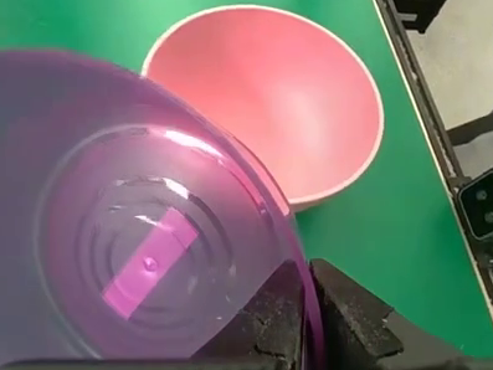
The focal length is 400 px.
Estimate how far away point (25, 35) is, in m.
0.312
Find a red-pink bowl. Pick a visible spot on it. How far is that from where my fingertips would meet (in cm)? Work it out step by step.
Where the fingertips would meet: pixel (306, 275), depth: about 11.0 cm
Red-pink bowl: pixel (263, 71), depth: about 30.7 cm
Forward = object depth - fingertip depth = 30.7 - 11.0 = 19.7 cm
Right of the fingertips: about -1.4 cm
Down from the fingertips: about -12.1 cm
Total distance = sqrt(forward^2 + right^2 + down^2) = sqrt(19.7^2 + (-1.4)^2 + (-12.1)^2) = 23.2 cm
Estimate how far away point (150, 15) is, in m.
0.348
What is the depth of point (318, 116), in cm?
30.1
